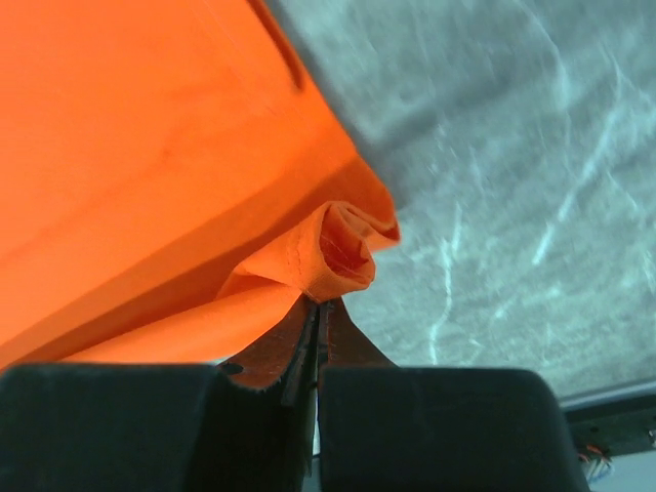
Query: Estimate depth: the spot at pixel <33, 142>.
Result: 6.7 inches from the camera.
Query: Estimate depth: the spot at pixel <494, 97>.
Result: 6.1 inches from the camera.
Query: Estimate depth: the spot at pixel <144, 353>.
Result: 9.2 inches from the camera.
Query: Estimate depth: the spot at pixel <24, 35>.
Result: 5.6 inches from the camera.
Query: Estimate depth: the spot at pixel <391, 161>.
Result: 6.9 inches from the camera.
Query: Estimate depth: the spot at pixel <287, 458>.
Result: 2.6 inches from the camera.
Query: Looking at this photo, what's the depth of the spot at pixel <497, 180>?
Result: Close to 7.0 inches.
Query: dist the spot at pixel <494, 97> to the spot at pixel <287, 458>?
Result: I get 5.7 inches.
